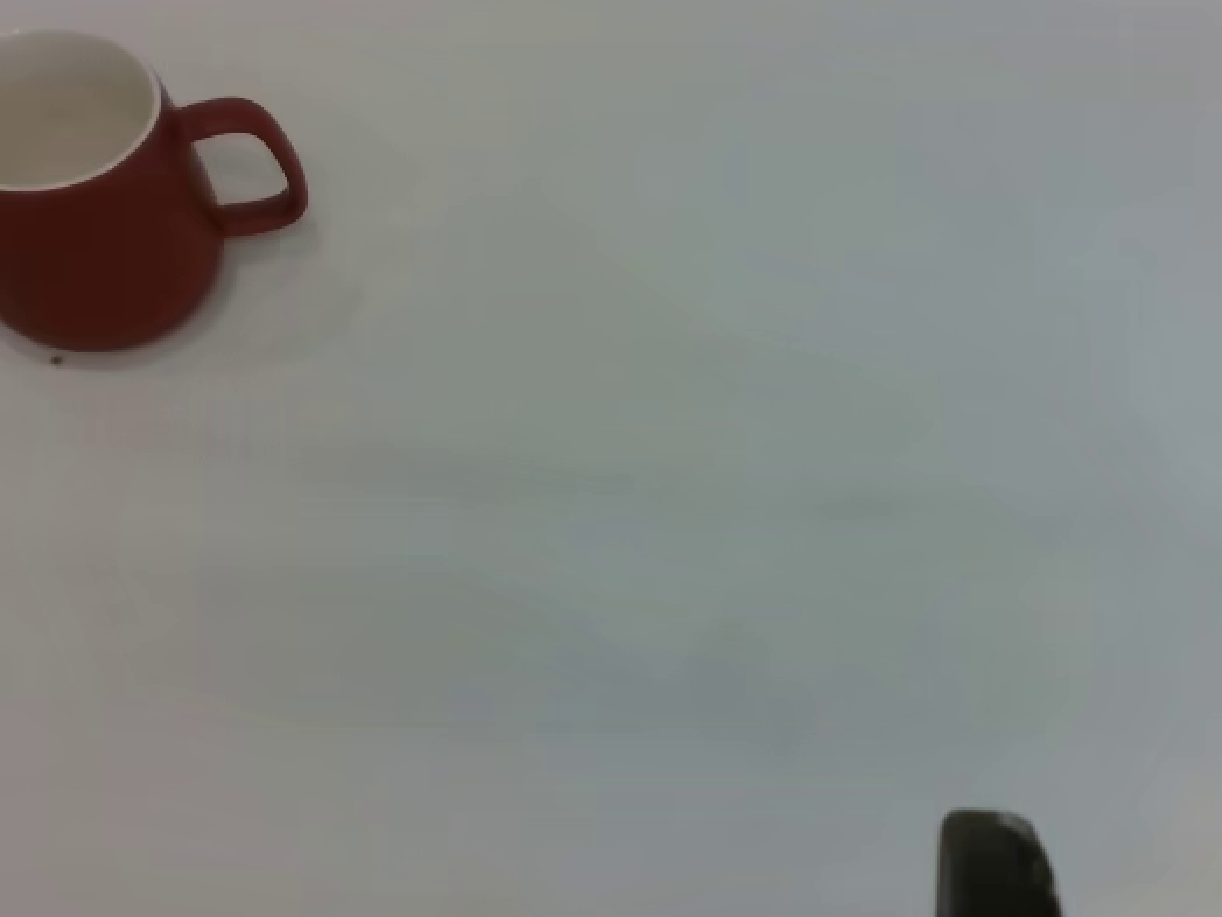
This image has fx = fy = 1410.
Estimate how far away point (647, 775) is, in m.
0.480
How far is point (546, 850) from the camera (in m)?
0.464
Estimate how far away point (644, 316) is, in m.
0.578
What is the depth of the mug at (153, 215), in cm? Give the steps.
Physical size ≈ 10.1 cm
Edge pixels: (153, 71), (153, 339)
Size in the image = 339 − 71 = 268 px
Distance from the camera = focal length × physical size ÷ size in the image = 1410 × 10.1 ÷ 268 = 53.1 cm
